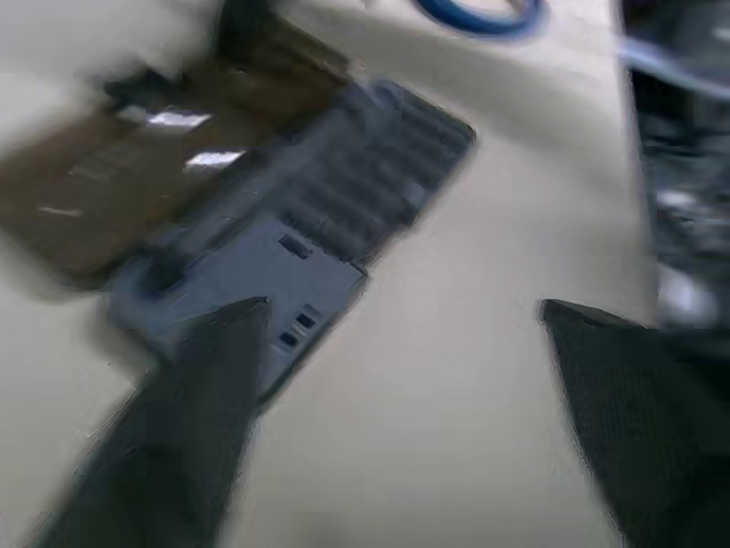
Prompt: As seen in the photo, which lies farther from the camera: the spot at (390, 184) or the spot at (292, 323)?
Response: the spot at (390, 184)

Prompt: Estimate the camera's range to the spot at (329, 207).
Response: approximately 22.5 cm

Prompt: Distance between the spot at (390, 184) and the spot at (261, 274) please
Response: approximately 8.7 cm

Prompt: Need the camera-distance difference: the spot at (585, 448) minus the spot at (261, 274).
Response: approximately -11.4 cm

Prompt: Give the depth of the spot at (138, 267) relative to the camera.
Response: approximately 19.0 cm

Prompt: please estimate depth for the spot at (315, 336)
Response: approximately 18.7 cm

